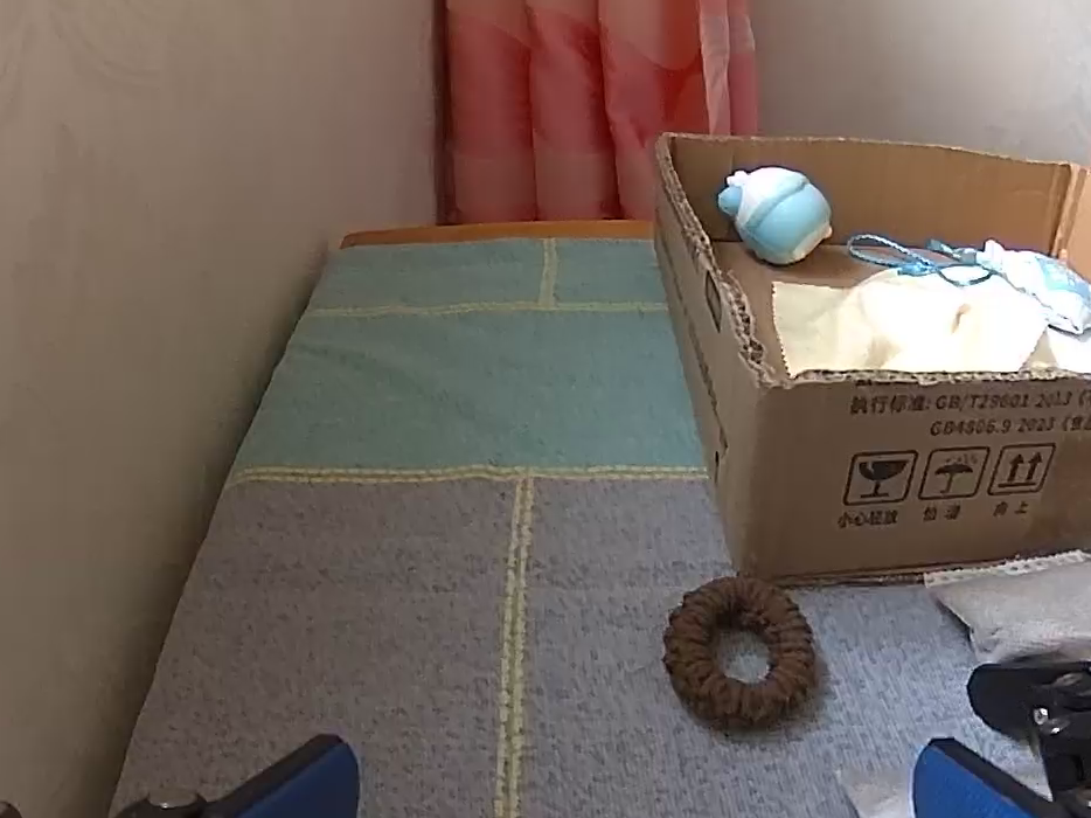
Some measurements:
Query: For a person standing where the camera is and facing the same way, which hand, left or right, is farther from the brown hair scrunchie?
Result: left
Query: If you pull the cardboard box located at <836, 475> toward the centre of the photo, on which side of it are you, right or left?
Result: left
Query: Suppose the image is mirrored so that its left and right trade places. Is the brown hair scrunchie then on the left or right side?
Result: left
